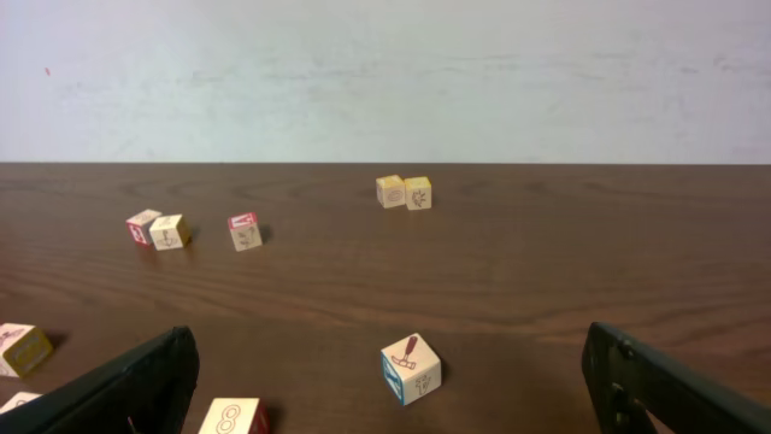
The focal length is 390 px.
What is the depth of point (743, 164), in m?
0.52
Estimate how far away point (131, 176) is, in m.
0.64
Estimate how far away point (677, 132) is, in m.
0.51
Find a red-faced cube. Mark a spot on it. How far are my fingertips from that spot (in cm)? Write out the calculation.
Where the fingertips would meet: at (381, 359), depth: about 9.5 cm
Red-faced cube: at (140, 222), depth: about 44.1 cm
Forward = object depth - fingertip depth = 44.1 - 9.5 = 34.6 cm
Right of the fingertips: about -27.5 cm
Down from the fingertips: about -2.7 cm
Distance = sqrt(forward^2 + right^2 + down^2) = sqrt(34.6^2 + (-27.5)^2 + (-2.7)^2) = 44.3 cm
